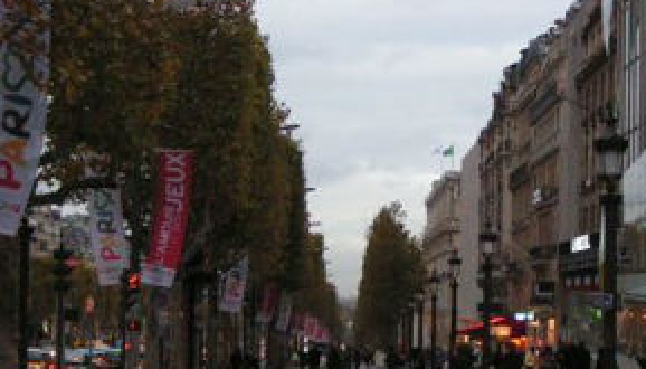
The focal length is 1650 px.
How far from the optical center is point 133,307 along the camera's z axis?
51.9m

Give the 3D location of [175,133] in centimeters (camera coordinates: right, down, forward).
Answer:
(-380, -133, 4287)

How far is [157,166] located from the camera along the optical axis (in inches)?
1545

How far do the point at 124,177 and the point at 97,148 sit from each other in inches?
601

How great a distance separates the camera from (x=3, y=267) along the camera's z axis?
2629 centimetres

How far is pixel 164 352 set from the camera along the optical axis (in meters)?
56.9

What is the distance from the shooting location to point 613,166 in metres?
24.4

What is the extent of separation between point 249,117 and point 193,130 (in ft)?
11.5

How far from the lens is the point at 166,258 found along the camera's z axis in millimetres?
38855

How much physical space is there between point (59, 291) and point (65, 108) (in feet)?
31.9

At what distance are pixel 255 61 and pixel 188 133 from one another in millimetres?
5197

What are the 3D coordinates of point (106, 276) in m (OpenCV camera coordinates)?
(-4.79, 2.02, 37.04)

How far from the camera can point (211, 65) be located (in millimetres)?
42144

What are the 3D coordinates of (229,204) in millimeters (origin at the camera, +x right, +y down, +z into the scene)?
(-2904, 618, 51555)

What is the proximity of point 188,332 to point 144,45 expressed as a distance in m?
34.7

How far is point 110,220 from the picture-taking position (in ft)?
119

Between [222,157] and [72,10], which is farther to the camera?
[222,157]

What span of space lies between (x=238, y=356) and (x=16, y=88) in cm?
5314

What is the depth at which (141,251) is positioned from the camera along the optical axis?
48733 mm
